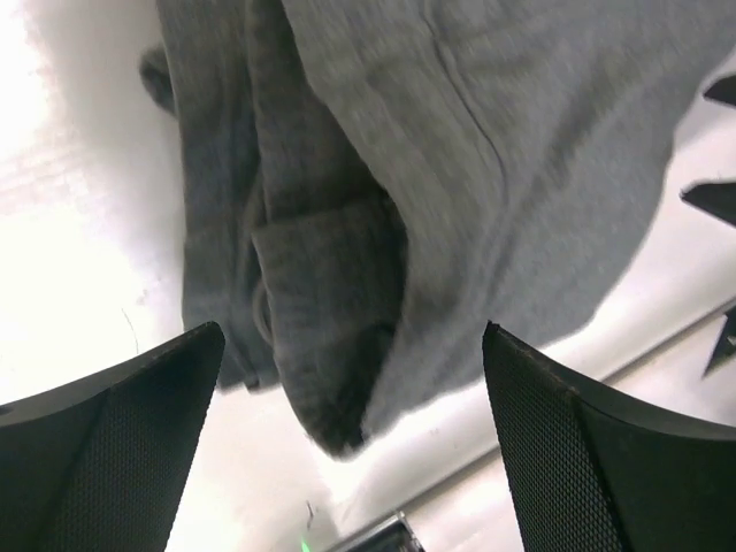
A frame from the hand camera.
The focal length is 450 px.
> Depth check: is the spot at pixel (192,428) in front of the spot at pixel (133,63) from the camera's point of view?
Yes
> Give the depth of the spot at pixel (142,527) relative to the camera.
Roughly 3.8 in
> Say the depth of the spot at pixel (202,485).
Roughly 11.7 in
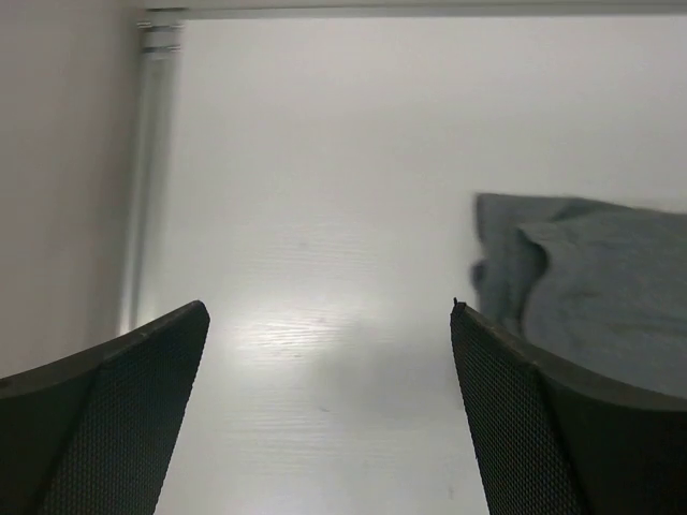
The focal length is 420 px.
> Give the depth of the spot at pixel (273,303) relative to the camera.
Roughly 17.3 in
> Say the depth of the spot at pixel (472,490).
Roughly 15.9 in
